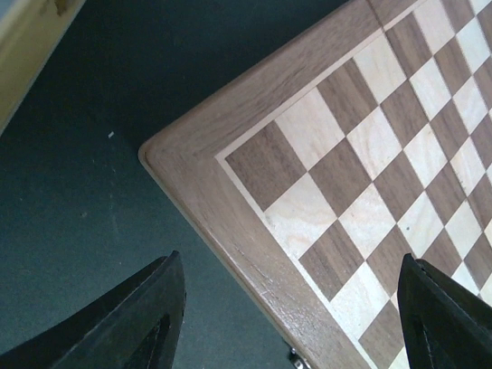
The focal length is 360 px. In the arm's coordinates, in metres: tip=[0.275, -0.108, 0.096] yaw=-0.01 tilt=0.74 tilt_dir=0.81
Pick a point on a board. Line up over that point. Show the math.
Board: at (394, 134)
Where the gripper would land: (215, 240)
Offset right in the image ≈ 0.103 m
Offset up in the image ≈ 0.052 m
Image right, in the arm's axes = (cos(yaw), sin(yaw)) = (cos(-0.01), sin(-0.01)) = (1.000, -0.010)
Image up, in the arm's axes = (-sin(yaw), cos(yaw)) = (0.010, 1.000)
Move = offset right * image right + offset up * image up = 0.103 * (1.000, -0.010) + 0.052 * (0.010, 1.000) = (0.104, 0.051) m
Target = tip + move = (0.275, -0.108) + (0.104, 0.051) = (0.379, -0.057) m
Length of the move = sqrt(0.104^2 + 0.051^2) = 0.116 m
Lined up already (within 0.02 m)? 0.116 >= 0.02, so no
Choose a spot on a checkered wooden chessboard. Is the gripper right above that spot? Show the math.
Checkered wooden chessboard: at (414, 151)
Where the gripper would land: (215, 240)
Offset right in the image ≈ 0.121 m
Offset up in the image ≈ 0.043 m
Image right, in the arm's axes = (cos(yaw), sin(yaw)) = (cos(-0.01), sin(-0.01)) = (1.000, -0.010)
Image up, in the arm's axes = (-sin(yaw), cos(yaw)) = (0.010, 1.000)
Move = offset right * image right + offset up * image up = 0.121 * (1.000, -0.010) + 0.043 * (0.010, 1.000) = (0.121, 0.042) m
Target = tip + move = (0.275, -0.108) + (0.121, 0.042) = (0.396, -0.066) m
Length of the move = sqrt(0.121^2 + 0.042^2) = 0.128 m
Lined up (within 0.02 m)? 0.128 >= 0.02, so no
